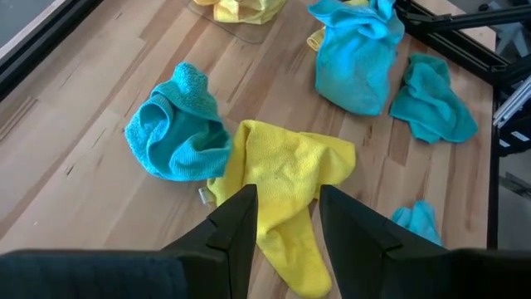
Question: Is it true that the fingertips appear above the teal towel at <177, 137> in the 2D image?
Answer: No

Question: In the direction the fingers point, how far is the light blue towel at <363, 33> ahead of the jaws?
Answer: 38.8cm

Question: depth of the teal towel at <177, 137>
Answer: 30.2cm

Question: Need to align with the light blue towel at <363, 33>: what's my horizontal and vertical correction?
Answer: Right by 14.9cm, up by 8.9cm

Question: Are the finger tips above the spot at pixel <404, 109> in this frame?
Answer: No

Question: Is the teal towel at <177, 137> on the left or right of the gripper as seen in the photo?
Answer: Left

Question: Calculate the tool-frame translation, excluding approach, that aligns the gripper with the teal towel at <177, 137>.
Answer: Left by 11.2cm, down by 3.2cm

